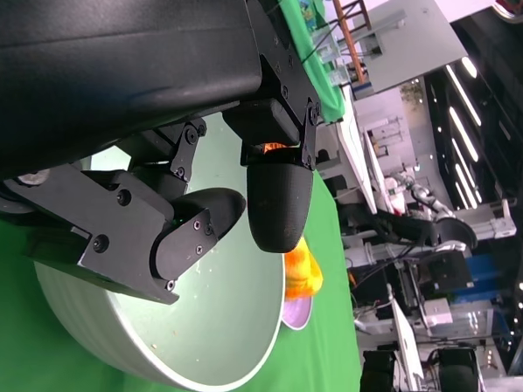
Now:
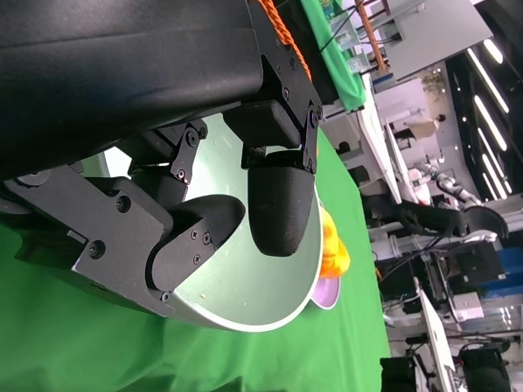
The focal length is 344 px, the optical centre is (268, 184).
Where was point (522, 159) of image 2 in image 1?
[492, 170]
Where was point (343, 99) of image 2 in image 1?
[322, 110]
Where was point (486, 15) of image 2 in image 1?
[463, 32]
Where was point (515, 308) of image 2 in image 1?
[482, 313]
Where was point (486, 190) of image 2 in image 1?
[458, 199]
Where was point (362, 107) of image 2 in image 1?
[341, 119]
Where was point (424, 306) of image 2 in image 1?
[395, 313]
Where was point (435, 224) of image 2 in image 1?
[408, 233]
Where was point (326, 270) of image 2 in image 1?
[298, 293]
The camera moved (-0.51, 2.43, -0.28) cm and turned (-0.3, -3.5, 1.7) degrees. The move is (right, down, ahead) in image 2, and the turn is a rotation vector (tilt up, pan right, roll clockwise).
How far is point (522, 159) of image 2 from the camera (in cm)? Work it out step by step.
In image 1: (492, 170)
Lens distortion: small
With the camera's turn undone = (492, 170) rotated by (0.3, 3.5, -1.7) degrees = (523, 160)
Shift in x = 523 − 522 = 1 px, too small to triangulate
Estimated depth ≈ 463.1 cm
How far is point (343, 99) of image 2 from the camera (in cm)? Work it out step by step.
In image 1: (322, 110)
Lens distortion: small
With the camera's turn undone = (322, 110) rotated by (0.3, 3.5, -1.7) degrees = (342, 105)
Shift in y = 105 − 99 = 6 px, too small to triangulate
Estimated depth ≈ 109.0 cm
